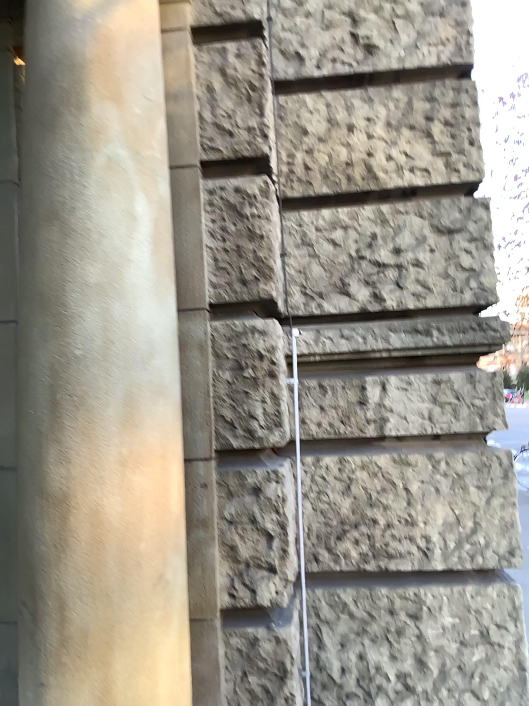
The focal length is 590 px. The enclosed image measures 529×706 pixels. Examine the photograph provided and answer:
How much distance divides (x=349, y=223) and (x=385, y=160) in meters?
0.30

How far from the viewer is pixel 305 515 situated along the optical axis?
7.56 feet

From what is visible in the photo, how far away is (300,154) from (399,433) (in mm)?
1223

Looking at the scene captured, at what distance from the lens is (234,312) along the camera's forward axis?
2020 millimetres

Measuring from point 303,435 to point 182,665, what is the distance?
1.07 metres

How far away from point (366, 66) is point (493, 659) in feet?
7.92

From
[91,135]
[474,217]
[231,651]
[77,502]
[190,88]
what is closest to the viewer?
[77,502]

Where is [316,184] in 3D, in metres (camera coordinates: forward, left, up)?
(2.46, -0.22, 0.67)

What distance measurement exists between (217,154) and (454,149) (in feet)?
3.32

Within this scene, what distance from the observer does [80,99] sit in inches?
57.3

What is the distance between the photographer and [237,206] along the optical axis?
6.75ft

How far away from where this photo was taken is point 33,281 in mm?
1429

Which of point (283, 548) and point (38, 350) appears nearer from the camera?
point (38, 350)

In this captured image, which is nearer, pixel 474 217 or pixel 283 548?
pixel 283 548

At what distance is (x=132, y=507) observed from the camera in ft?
4.49

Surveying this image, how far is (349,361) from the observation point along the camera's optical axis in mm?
2434

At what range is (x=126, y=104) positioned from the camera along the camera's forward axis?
4.91ft

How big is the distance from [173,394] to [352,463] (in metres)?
1.07

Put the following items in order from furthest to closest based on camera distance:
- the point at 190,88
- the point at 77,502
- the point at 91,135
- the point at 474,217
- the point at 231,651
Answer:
the point at 474,217 → the point at 190,88 → the point at 231,651 → the point at 91,135 → the point at 77,502

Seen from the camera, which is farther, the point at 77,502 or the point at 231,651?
the point at 231,651

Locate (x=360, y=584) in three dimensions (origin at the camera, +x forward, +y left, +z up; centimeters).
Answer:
(229, -38, -94)

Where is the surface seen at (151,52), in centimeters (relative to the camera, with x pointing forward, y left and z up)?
(158, 30, 79)

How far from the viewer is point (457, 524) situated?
7.38 feet
